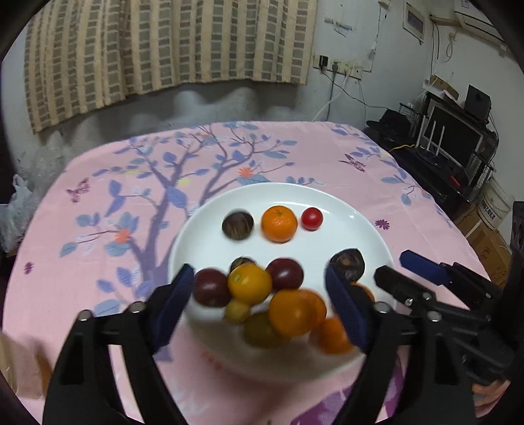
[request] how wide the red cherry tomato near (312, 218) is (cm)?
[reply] 2.9 cm
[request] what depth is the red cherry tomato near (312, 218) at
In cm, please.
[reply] 25.8 cm
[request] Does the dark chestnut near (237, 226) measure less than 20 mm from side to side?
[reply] no
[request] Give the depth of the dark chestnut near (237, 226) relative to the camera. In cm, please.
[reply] 24.1 cm
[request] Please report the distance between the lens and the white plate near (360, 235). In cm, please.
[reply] 25.1 cm
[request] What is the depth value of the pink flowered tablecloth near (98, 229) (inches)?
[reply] 9.3 in
